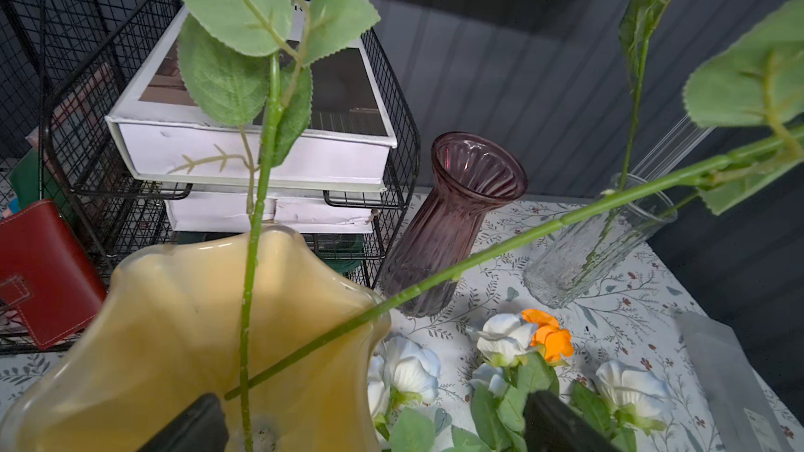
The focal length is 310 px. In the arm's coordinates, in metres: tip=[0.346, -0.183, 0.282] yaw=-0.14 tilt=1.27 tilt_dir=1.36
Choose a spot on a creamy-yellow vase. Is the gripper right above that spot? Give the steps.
Creamy-yellow vase: at (176, 337)
Spot straight below the gripper: (345, 451)
Gap right in the image ≈ -0.097 m
Gap up in the image ≈ 0.055 m
Image right, in the arm's axes = (cos(yaw), sin(yaw)) = (cos(-0.14), sin(-0.14)) = (0.990, -0.140)
Image up, in the arm's axes = (-sin(yaw), cos(yaw)) = (0.140, 0.990)
Move = gap right × image right + gap up × image up = -0.097 × (0.990, -0.140) + 0.055 × (0.140, 0.990) = (-0.088, 0.068) m
Goal = tip + move = (0.346, -0.183) + (-0.088, 0.068) = (0.258, -0.115) m
Length of the move = √((-0.088)² + 0.068²) = 0.111 m
Lined up (within 0.02 m)? 0.111 ≥ 0.02, so no
